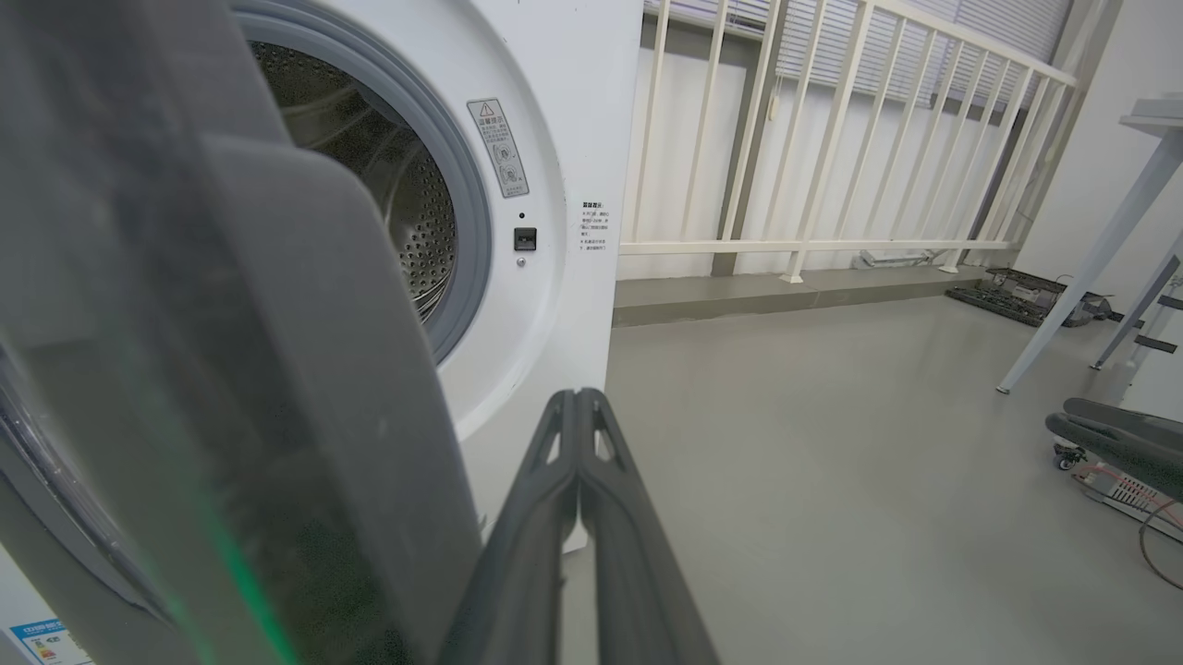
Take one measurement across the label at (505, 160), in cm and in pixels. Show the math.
Actual span ≈ 8.1 cm
Edge pixels: (482, 100), (519, 195)
Apparent span = √((519 - 482)² + (195 - 100)²) = 102 px
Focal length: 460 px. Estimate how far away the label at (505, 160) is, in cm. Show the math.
Distance from the camera = focal length × actual span / apparent span = 460 × 8.1 / 102 = 36.5 cm
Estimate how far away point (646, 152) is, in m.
1.295
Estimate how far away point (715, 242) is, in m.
1.514
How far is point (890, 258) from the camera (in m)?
1.773
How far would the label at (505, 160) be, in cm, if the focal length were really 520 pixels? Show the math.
Distance from the camera = focal length × actual span / apparent span = 520 × 8.1 / 102 = 41.3 cm
